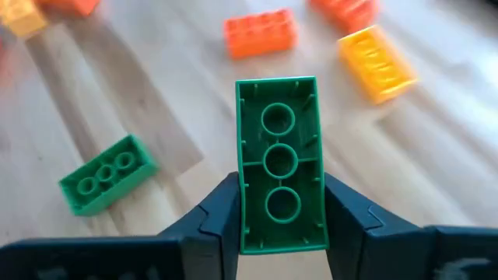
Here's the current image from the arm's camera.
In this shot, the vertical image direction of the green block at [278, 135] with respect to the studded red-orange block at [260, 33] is down.
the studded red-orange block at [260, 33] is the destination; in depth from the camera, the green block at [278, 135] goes farther
